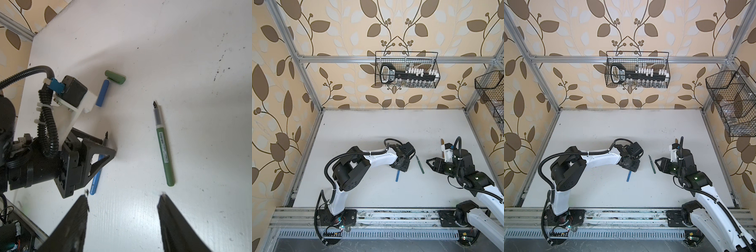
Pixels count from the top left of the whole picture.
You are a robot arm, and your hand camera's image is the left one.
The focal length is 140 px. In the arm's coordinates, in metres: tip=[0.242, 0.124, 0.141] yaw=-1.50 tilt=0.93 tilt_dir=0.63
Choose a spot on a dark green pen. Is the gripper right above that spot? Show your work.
Dark green pen: pixel (162, 144)
Spot straight below the gripper: (175, 182)
Error right in the picture ≈ -0.011 m
Error up in the picture ≈ 0.051 m
Picture right, in the arm's axes = (cos(yaw), sin(yaw)) = (cos(-1.50), sin(-1.50)) = (0.071, -0.997)
Picture up, in the arm's axes = (-sin(yaw), cos(yaw)) = (0.997, 0.071)
Move = error right * picture right + error up * picture up = -0.011 * (0.071, -0.997) + 0.051 * (0.997, 0.071) = (0.050, 0.015) m
New position = tip + move = (0.242, 0.124) + (0.050, 0.015) = (0.292, 0.139) m
Distance to move = sqrt(0.050^2 + 0.015^2) = 0.052 m
Lined up (within 0.02 m)? 0.052 >= 0.02, so no
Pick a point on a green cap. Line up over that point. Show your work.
Green cap: pixel (115, 76)
Spot straight below the gripper: (175, 182)
Error right in the picture ≈ -0.099 m
Error up in the picture ≈ 0.189 m
Picture right, in the arm's axes = (cos(yaw), sin(yaw)) = (cos(-1.50), sin(-1.50)) = (0.071, -0.997)
Picture up, in the arm's axes = (-sin(yaw), cos(yaw)) = (0.997, 0.071)
Move = error right * picture right + error up * picture up = -0.099 * (0.071, -0.997) + 0.189 * (0.997, 0.071) = (0.181, 0.112) m
New position = tip + move = (0.242, 0.124) + (0.181, 0.112) = (0.423, 0.236) m
Distance to move = sqrt(0.181^2 + 0.112^2) = 0.213 m
Lined up to begin with (within 0.02 m)? 0.213 >= 0.02, so no
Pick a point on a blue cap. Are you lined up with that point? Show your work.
Blue cap: pixel (102, 92)
Spot straight below the gripper: (175, 182)
Error right in the picture ≈ -0.138 m
Error up in the picture ≈ 0.169 m
Picture right, in the arm's axes = (cos(yaw), sin(yaw)) = (cos(-1.50), sin(-1.50)) = (0.071, -0.997)
Picture up, in the arm's axes = (-sin(yaw), cos(yaw)) = (0.997, 0.071)
Move = error right * picture right + error up * picture up = -0.138 * (0.071, -0.997) + 0.169 * (0.997, 0.071) = (0.159, 0.150) m
New position = tip + move = (0.242, 0.124) + (0.159, 0.150) = (0.401, 0.274) m
Distance to move = sqrt(0.159^2 + 0.150^2) = 0.219 m
Lined up (within 0.02 m)? 0.219 >= 0.02, so no
